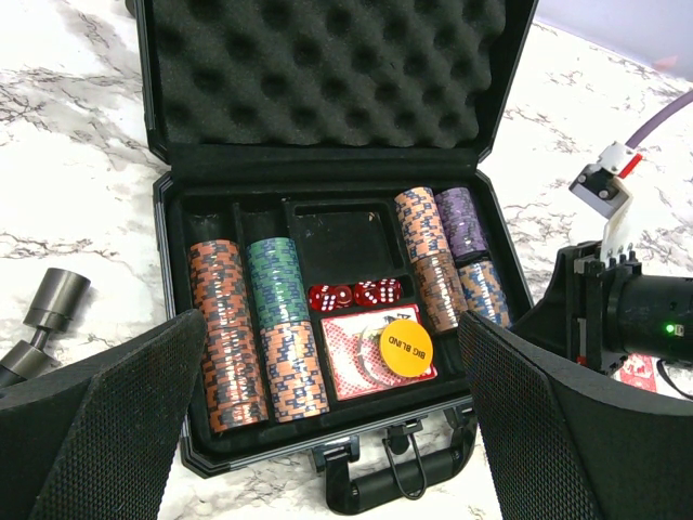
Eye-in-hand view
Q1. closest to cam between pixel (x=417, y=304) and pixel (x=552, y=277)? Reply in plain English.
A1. That's pixel (x=552, y=277).

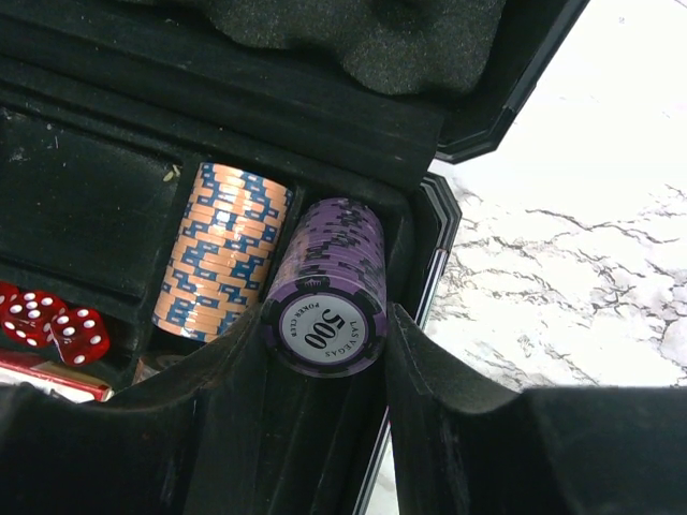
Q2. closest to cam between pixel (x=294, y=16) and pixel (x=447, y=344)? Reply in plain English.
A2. That's pixel (x=294, y=16).

